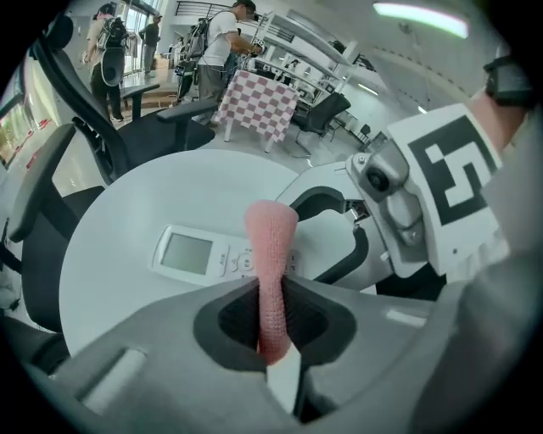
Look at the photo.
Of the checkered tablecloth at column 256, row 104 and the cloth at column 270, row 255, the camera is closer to the cloth.
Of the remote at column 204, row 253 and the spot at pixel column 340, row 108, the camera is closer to the remote at column 204, row 253.
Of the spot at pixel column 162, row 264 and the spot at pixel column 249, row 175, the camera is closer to the spot at pixel column 162, row 264.
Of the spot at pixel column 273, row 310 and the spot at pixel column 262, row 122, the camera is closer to the spot at pixel column 273, row 310.
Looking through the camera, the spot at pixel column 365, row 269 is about 83 mm away.
